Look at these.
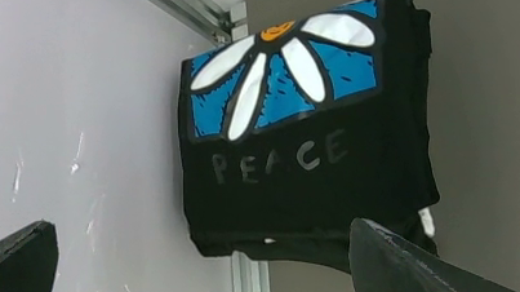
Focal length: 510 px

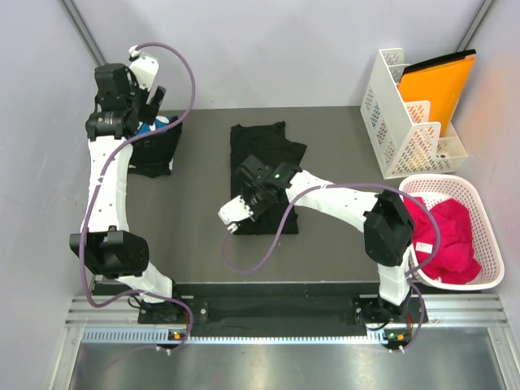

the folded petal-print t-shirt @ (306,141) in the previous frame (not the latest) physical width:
22.9 cm.
